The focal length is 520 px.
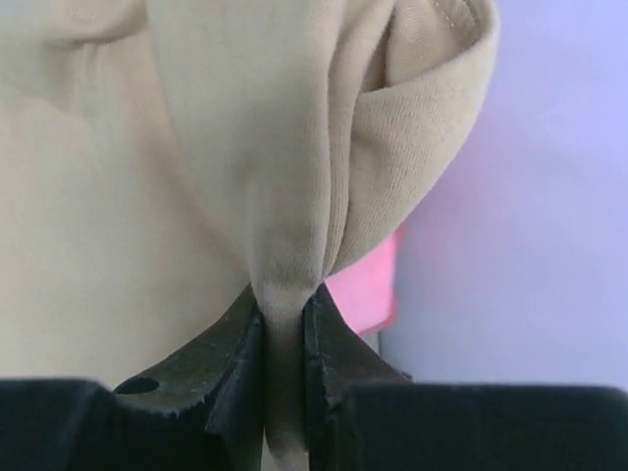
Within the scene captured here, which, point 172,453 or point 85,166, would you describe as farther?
point 85,166

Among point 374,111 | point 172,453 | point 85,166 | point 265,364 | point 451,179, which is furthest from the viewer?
point 451,179

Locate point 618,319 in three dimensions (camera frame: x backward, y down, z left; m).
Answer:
(-0.340, 0.055, -0.198)

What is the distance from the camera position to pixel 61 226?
218mm

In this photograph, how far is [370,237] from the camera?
14.2 centimetres

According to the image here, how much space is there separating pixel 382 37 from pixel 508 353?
345 millimetres

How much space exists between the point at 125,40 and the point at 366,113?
12.2 centimetres

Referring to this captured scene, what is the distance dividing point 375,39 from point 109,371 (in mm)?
156

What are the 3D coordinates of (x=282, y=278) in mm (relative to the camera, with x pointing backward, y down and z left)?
(-139, 11, 8)

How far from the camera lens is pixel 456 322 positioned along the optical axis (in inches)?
17.51

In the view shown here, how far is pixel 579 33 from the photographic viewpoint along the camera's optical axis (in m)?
0.320

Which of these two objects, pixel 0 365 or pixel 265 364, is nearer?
pixel 265 364

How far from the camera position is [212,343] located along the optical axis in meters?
0.094

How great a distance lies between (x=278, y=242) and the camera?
139 mm

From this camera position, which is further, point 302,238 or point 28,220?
point 28,220

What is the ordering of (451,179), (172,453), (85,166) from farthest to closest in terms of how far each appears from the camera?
(451,179), (85,166), (172,453)

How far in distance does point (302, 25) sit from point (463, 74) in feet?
0.130

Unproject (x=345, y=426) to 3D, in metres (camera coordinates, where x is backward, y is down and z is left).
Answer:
(-0.032, 0.012, -0.002)

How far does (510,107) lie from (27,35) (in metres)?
0.300

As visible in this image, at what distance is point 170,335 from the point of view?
18.3 cm

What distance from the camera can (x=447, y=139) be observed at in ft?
0.422

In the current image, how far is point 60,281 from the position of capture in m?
0.214

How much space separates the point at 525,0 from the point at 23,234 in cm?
33.0
